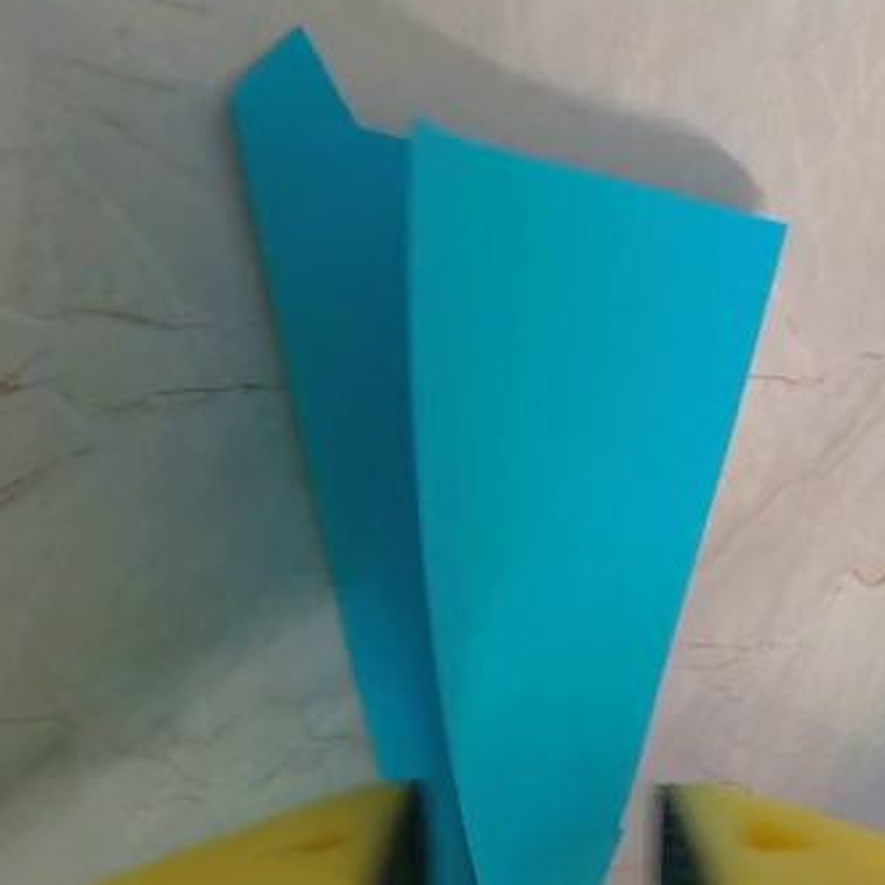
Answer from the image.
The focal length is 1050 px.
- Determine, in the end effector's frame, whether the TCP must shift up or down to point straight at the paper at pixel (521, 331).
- up
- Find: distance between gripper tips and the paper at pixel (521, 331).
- 0.053 meters
